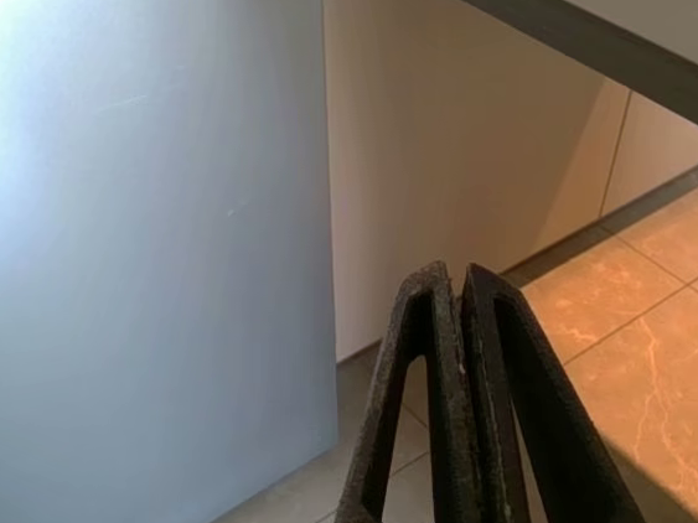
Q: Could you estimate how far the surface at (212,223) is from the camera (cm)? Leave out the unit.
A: 80.7
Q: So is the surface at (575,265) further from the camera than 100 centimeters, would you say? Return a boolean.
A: true
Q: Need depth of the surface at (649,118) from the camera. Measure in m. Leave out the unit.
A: 1.360
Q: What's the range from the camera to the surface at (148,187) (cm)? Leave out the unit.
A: 73.8
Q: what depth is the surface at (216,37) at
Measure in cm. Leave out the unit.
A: 70.2
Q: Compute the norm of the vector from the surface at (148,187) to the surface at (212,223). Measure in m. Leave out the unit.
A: 0.088
